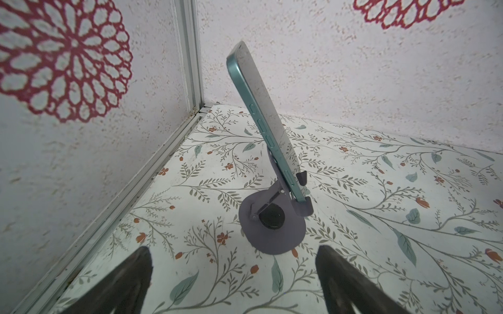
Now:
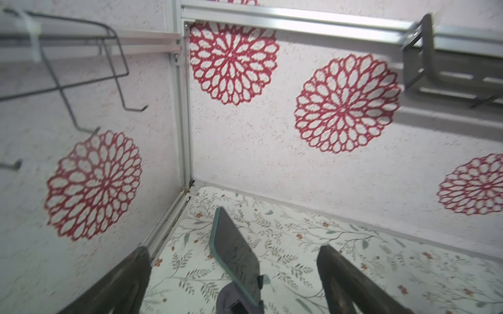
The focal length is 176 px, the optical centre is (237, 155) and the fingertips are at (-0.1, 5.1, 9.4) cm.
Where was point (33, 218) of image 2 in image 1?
out of view
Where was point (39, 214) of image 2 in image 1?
out of view
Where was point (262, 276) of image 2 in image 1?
[304, 173]
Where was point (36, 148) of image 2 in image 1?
out of view
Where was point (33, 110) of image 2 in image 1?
out of view
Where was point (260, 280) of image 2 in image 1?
[302, 177]
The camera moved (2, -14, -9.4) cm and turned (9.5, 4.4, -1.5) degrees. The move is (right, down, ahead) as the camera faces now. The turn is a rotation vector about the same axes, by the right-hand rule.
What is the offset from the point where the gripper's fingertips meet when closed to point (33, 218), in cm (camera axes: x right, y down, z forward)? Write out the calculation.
Same point in image 1: out of view, so can't triangulate
Depth ~ 20.9 cm
Right of the camera ~ -24.2 cm
Down from the camera ~ 7.0 cm
Offset = (right, down, depth) - fingertips = (-24.2, 7.0, 20.9) - (-0.1, 5.1, 9.4) = (-24.1, 1.9, 11.5) cm
Between the fingers? no
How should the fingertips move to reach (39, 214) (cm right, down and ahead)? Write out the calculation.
Same point in image 1: out of view, so can't triangulate
Depth ~ 21.5 cm
Right of the camera ~ -24.1 cm
Down from the camera ~ 6.9 cm
Offset = (right, down, depth) - fingertips = (-24.1, 6.9, 21.5) - (-0.1, 5.1, 9.4) = (-24.0, 1.8, 12.1) cm
Between the fingers? no
